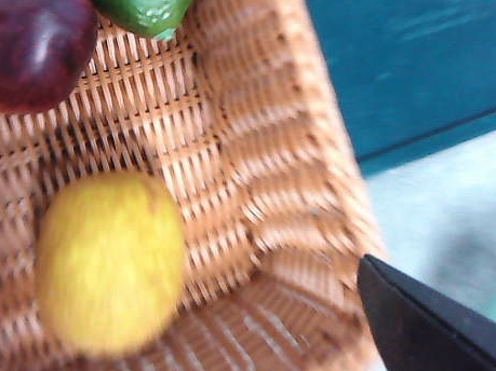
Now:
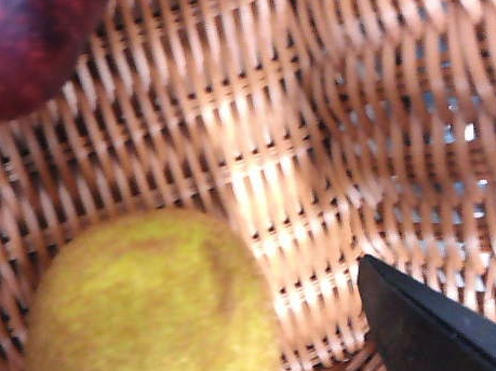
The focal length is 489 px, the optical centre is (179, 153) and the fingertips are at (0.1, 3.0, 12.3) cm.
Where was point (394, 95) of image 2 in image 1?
[249, 113]
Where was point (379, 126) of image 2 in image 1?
[245, 135]
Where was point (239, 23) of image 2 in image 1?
[164, 73]
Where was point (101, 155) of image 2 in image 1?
[81, 149]
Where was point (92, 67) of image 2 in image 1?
[78, 96]
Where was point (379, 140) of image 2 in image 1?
[246, 143]
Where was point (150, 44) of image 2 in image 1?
[113, 84]
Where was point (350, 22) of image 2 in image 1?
[224, 73]
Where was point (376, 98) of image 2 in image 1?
[241, 117]
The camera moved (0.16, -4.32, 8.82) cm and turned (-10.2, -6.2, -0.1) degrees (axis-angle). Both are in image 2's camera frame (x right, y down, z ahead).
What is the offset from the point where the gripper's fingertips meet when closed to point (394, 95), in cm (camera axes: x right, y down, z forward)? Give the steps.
In image 1: (249, 113)
Lens distortion: small
With the camera's turn undone = (249, 113) rotated by (10.2, 6.2, 0.1) degrees = (307, 21)
Shift in x = 307 - 394 = -87 px
Pixels from centre = 307 - 179 = 128 px
Depth = (focal length * move right - pixels from centre * move ahead) / shift = (489 * 0.16 - 128 * 8.82) / (-87) = (78.24 - 1128.96) / (-87) = -1050.72 / (-87) = 12.1 cm
Right of the camera = (x - centre x) * depth / focal length = (394 - 179) * 12.1 / 489 = 5.3 cm
Down from the camera = (y - centre y) * depth / focal length = (95 - 153) * 12.1 / 489 = -1.4 cm
Offset = (right, down, depth) - fingertips = (5.3, -1.4, 12.1) - (0.1, 3.0, 12.3) = (5.2, -4.4, -0.2) cm
If I closed now, would that point be between the fingertips? no
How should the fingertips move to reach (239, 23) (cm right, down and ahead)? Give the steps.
In image 1: (164, 73)
Lens distortion: small
With the camera's turn undone = (164, 73) rotated by (10.2, 6.2, 0.1) degrees = (218, -20)
Shift in y = -20 - 23 = -43 px
Pixels from centre = -20 - 153 = -173 px
Depth = (focal length * move down - pixels from centre * move ahead) / shift = (489 * (-4.32) - (-173) * 8.82) / (-43) = (-2112.48 - (-1525.86)) / (-43) = -586.62 / (-43) = 13.6 cm
Right of the camera = (x - centre x) * depth / focal length = (239 - 179) * 13.6 / 489 = 1.7 cm
Down from the camera = (y - centre y) * depth / focal length = (23 - 153) * 13.6 / 489 = -3.6 cm
Offset = (right, down, depth) - fingertips = (1.7, -3.6, 13.6) - (0.1, 3.0, 12.3) = (1.6, -6.6, 1.3) cm
If I closed now, would that point be between the fingertips? no
